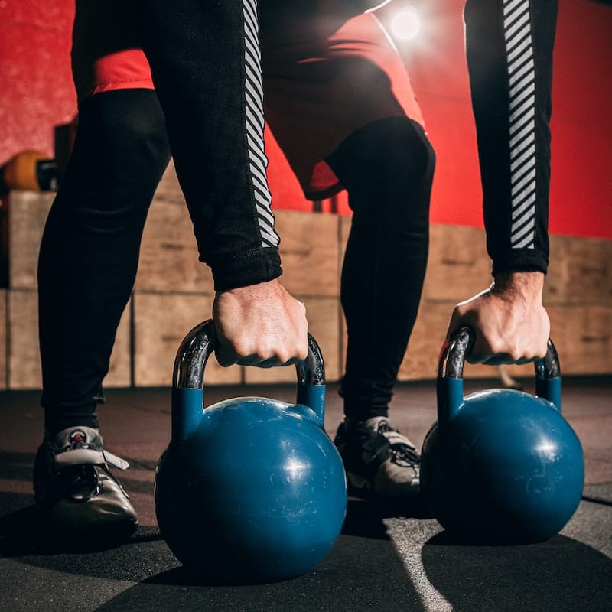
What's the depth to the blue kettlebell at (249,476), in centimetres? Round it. 122 centimetres.
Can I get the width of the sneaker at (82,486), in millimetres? 121 millimetres.
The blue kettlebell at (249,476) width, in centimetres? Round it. 20 centimetres.
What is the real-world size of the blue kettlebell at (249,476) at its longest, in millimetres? 283 millimetres.
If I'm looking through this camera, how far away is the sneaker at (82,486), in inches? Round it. 57 inches.
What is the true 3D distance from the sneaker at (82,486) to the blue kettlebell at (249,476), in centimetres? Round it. 32 centimetres.
